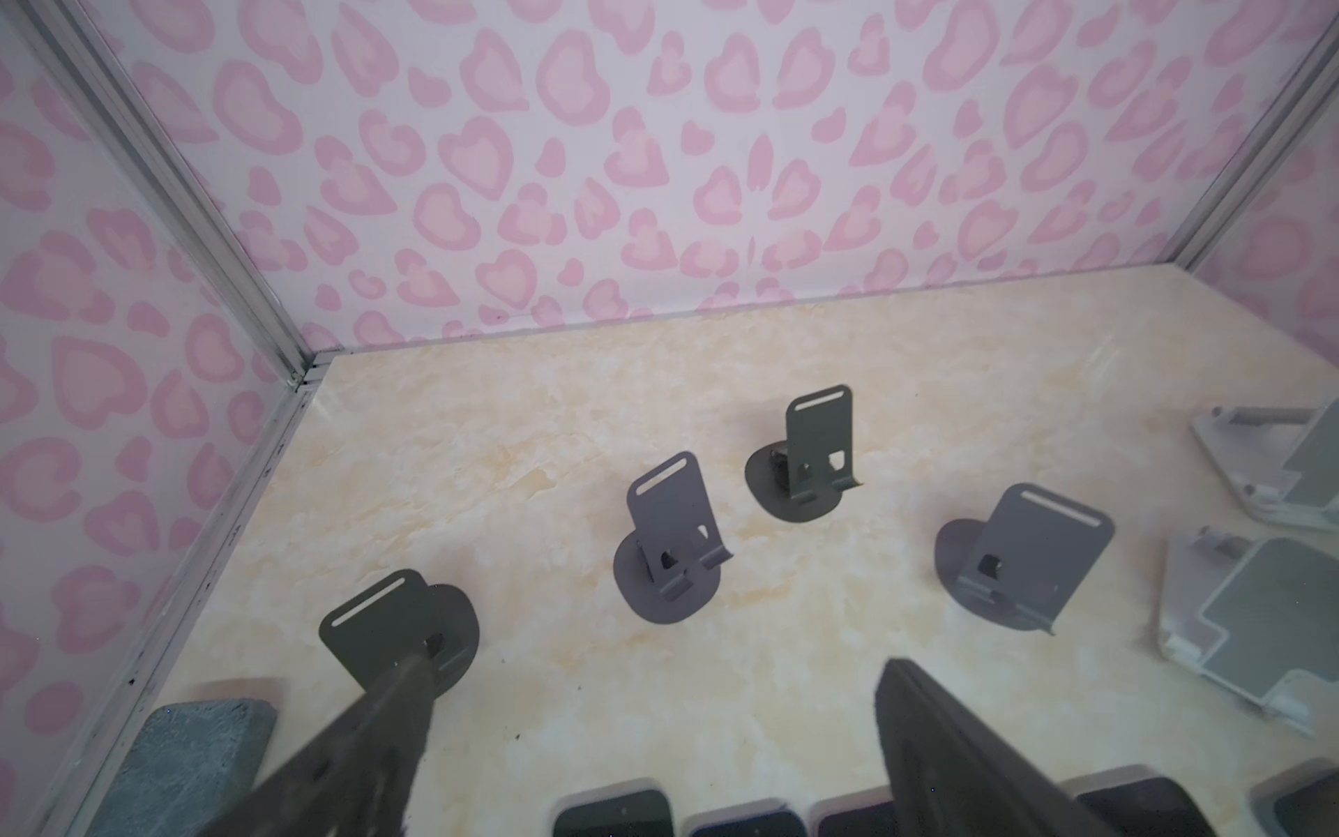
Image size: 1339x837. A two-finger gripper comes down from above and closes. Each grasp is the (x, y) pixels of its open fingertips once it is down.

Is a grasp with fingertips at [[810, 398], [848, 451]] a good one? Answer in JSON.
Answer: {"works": true}

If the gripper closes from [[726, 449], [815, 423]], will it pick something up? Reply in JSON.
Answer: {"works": false, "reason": "finger_hits_object"}

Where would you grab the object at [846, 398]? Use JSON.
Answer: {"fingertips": [[769, 437], [856, 413]]}

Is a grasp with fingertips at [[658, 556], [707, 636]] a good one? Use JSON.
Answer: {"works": false, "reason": "finger_hits_object"}

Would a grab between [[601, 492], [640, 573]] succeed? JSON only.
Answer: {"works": false, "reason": "slips"}

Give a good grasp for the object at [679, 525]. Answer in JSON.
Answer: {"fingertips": [[603, 524], [714, 466]]}

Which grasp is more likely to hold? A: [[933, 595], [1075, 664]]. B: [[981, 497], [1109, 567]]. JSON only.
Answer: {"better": "B", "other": "misses"}

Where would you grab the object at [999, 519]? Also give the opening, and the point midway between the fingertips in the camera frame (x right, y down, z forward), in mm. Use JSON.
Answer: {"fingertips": [[971, 502], [1116, 564]], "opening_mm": 82, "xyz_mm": [257, 70, 309]}

